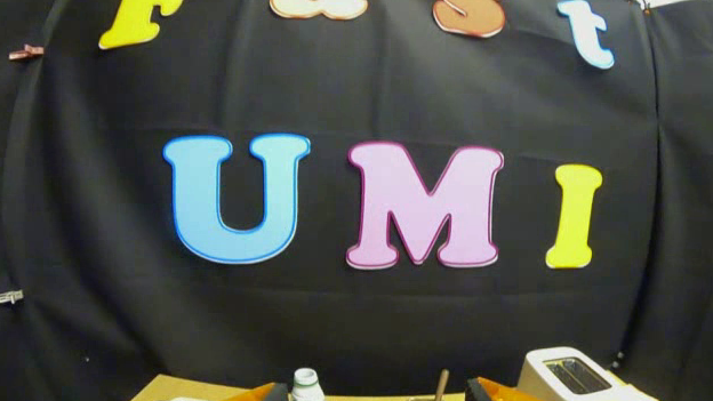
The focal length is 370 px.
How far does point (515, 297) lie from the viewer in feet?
2.58

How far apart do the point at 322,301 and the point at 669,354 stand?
105.1cm

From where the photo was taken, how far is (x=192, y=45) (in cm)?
73.4

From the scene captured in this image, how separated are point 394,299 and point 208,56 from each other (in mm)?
759

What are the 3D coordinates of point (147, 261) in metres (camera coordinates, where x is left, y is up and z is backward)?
(0.479, -0.150, -0.731)

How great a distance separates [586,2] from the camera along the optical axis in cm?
81.3

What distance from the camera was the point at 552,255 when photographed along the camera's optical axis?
0.79 meters

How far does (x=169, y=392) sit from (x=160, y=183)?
1.786 feet

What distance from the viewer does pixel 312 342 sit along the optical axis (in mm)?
767

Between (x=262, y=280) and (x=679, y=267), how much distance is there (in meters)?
1.19

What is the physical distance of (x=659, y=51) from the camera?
0.81m

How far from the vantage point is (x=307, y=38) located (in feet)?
2.47

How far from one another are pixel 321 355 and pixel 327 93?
66.7 cm

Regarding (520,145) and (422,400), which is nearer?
(422,400)

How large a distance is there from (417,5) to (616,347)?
1.22 m

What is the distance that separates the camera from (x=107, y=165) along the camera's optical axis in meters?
0.72

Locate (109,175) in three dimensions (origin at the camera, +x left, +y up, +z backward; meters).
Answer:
(0.580, 0.076, -0.717)

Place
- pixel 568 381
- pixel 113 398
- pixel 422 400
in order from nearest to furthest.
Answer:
pixel 568 381
pixel 422 400
pixel 113 398

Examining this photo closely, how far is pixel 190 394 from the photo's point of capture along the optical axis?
25.96 inches

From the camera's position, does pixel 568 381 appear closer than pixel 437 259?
Yes

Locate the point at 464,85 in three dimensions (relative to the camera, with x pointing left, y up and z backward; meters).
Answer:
(-0.245, 0.305, -0.780)

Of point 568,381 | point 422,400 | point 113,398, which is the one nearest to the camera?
point 568,381
